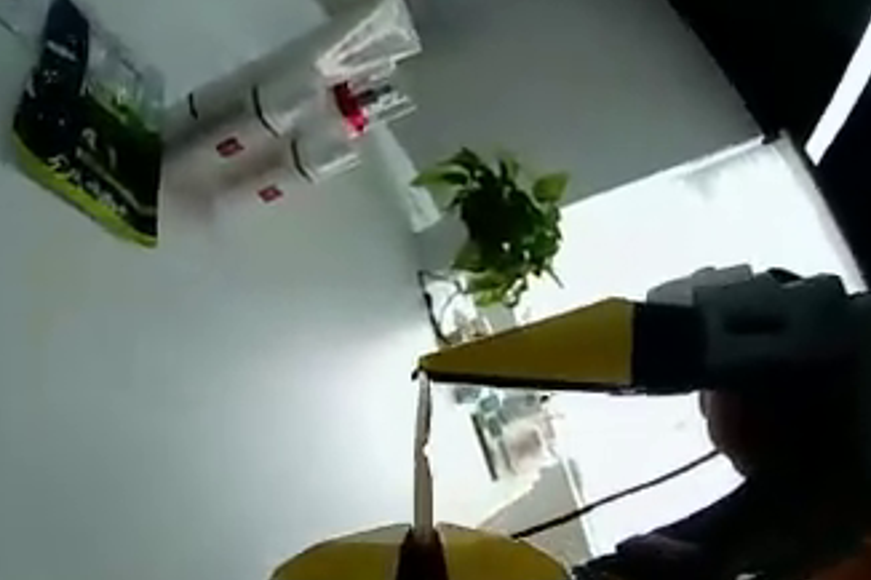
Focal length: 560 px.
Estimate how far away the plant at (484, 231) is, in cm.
136.2
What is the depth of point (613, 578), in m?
0.109
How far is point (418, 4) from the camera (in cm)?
332.6
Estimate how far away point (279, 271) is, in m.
0.482
